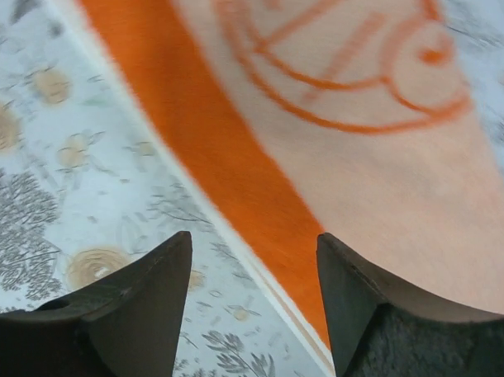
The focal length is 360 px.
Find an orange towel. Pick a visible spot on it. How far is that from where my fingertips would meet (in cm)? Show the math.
Where the fingertips would meet: at (253, 237), depth ~ 14.9 cm
Orange towel: at (301, 88), depth ~ 19.9 cm
Ahead = object depth - fingertip depth = 19.9 - 14.9 = 5.0 cm
Right of the fingertips ~ 2.7 cm
Down from the fingertips ~ -7.7 cm
Distance = sqrt(ahead**2 + right**2 + down**2) = sqrt(5.0**2 + 2.7**2 + (-7.7)**2) = 9.6 cm
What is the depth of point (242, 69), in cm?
19.1
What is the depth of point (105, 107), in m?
0.196
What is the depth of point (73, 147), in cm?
20.0
